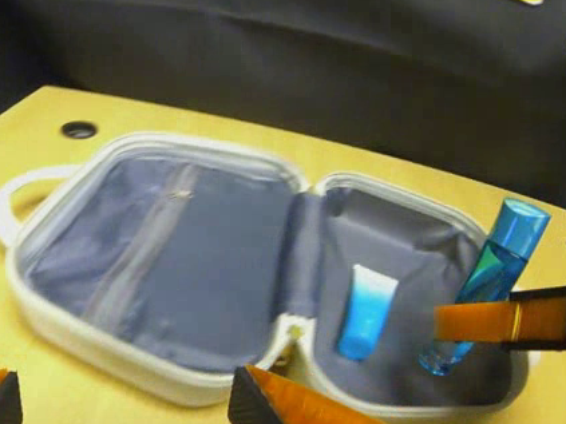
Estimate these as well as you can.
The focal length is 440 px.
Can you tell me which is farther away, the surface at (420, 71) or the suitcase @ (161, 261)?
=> The surface at (420, 71) is farther.
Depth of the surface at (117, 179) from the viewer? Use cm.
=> Somewhere near 37.3 cm.
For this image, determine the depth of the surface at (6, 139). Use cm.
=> Around 46.1 cm.
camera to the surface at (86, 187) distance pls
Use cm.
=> About 33.9 cm.
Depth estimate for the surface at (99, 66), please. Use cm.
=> Its depth is about 59.3 cm.
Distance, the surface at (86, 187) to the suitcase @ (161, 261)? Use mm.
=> ~105 mm
